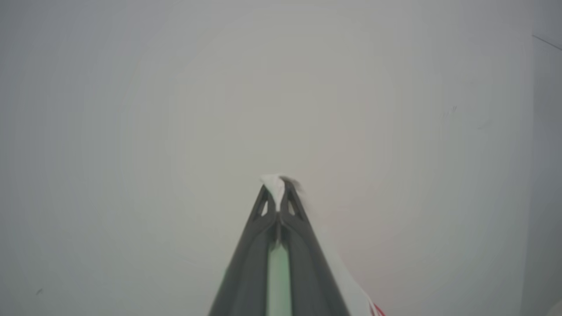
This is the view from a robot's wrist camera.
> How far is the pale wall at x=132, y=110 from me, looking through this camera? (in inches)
about 9.8 inches
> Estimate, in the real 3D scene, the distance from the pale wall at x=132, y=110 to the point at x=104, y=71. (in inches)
about 2.1 inches
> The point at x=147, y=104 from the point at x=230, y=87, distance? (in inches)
about 4.0 inches
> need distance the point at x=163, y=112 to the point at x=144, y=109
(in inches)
about 0.9 inches
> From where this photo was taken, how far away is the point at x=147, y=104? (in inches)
about 9.9 inches
